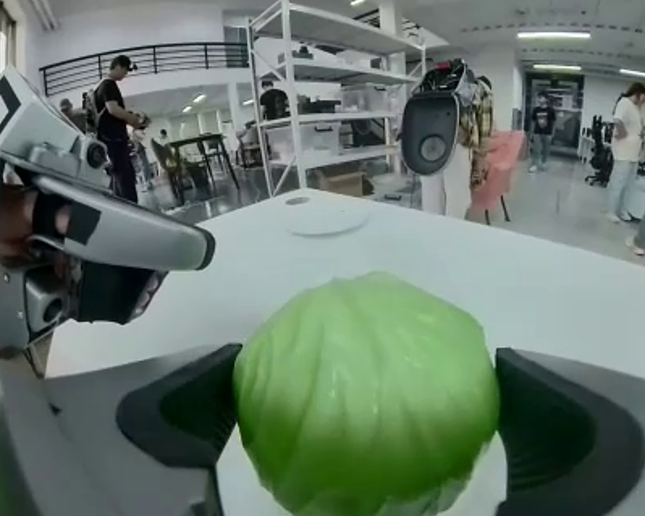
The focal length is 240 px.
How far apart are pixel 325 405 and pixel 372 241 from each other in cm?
31.3

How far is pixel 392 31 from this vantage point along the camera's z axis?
7.757 feet

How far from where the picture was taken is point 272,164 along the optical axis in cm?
221.9

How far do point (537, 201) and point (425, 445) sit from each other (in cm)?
348.1

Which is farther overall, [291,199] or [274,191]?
[274,191]

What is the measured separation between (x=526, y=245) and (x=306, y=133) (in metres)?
1.844

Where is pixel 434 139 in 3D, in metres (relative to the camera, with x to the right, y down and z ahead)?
(0.568, -0.613, 1.089)

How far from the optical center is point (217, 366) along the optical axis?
0.270 ft

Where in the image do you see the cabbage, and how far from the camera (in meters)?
[364, 395], 0.065 meters

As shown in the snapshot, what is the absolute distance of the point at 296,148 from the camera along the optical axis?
5.663 feet

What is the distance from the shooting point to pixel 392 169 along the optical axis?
11.111 feet

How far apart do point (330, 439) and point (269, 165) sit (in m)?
2.418

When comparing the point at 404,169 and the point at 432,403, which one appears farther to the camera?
the point at 404,169

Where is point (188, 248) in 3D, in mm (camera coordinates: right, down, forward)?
(-71, -4, 125)

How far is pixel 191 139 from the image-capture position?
2554 millimetres

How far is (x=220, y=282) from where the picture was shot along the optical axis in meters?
0.326

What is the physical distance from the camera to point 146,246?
0.378 feet
